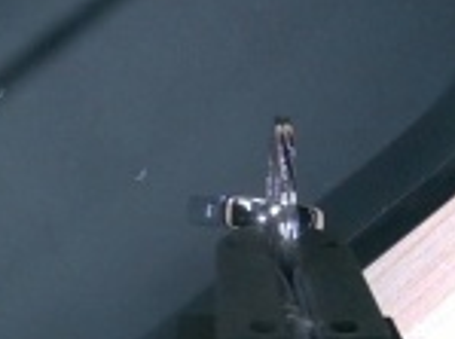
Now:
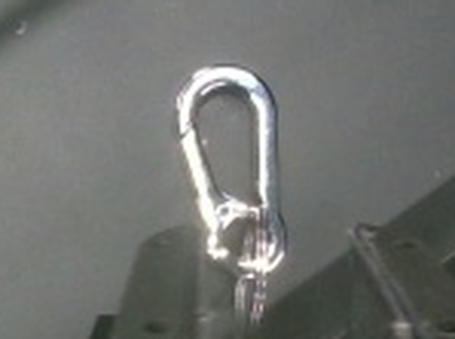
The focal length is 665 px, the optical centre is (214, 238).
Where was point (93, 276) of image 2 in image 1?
[65, 277]
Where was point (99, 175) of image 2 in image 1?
[65, 201]
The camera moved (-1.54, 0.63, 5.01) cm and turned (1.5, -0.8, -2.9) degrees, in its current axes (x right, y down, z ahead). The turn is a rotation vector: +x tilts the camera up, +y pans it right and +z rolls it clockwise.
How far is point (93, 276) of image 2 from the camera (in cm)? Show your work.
Same point in image 1: (65, 277)
Lens distortion: small
Without the rotation = (65, 277) rotated by (-1.5, 0.8, 2.9) degrees = (72, 287)
Disparity in x = 72 - 93 = -21 px
Pixels from centre = 72 - 214 = -142 px
Depth = (focal length * move right - pixels from centre * move ahead) / disparity = (665 * (-1.54) - (-142) * 5.01) / (-21) = (-1024.1 - (-711.42)) / (-21) = -312.68 / (-21) = 14.9 cm
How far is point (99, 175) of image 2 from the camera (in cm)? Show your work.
Same point in image 1: (65, 201)
Lens distortion: small
Without the rotation = (65, 201) rotated by (-1.5, 0.8, 2.9) degrees = (77, 211)
Disparity in y = 211 - 175 = 36 px
Pixels from centre = 211 - 238 = -27 px
Depth = (focal length * move down - pixels from centre * move ahead) / disparity = (665 * 0.63 - (-27) * 5.01) / 36 = (418.95 - (-135.27)) / 36 = 554.22 / 36 = 15.4 cm
